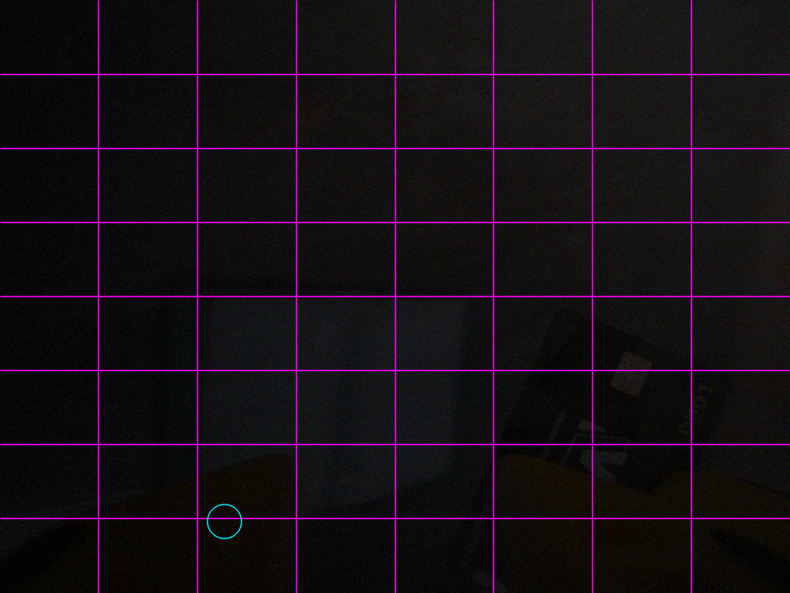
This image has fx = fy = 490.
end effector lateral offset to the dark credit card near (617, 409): right 0.064 metres
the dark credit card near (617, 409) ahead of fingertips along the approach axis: 0.042 metres
